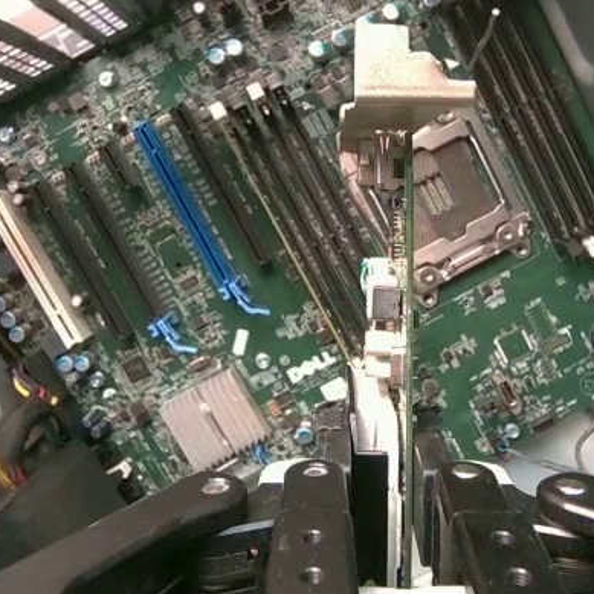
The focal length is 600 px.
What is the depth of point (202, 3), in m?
0.289
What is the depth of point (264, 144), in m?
0.303
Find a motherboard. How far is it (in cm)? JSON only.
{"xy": [177, 229], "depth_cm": 31.1}
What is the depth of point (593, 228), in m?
0.312
